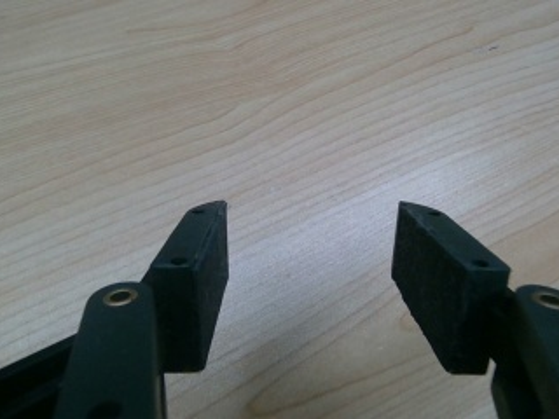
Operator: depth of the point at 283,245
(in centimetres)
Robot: 15.4 cm.
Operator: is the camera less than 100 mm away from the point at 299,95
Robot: No.
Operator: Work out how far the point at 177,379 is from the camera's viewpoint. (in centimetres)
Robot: 12.8 cm.
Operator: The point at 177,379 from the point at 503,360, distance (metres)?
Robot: 0.101 m.
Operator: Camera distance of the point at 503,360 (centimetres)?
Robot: 6.7 cm.
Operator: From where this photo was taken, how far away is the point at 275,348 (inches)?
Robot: 5.2 in.
